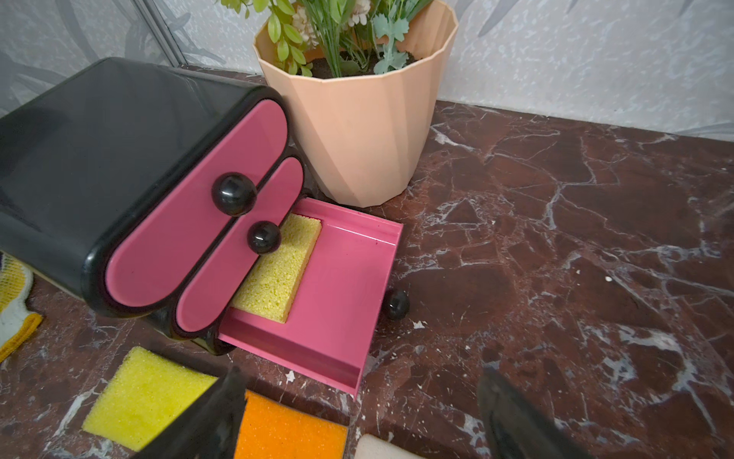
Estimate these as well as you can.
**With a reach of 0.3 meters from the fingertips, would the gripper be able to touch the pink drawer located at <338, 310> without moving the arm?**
Yes

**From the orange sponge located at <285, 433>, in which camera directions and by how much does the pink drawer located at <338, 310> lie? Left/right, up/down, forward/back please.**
Right by 0.041 meters, up by 0.081 meters, forward by 0.061 meters

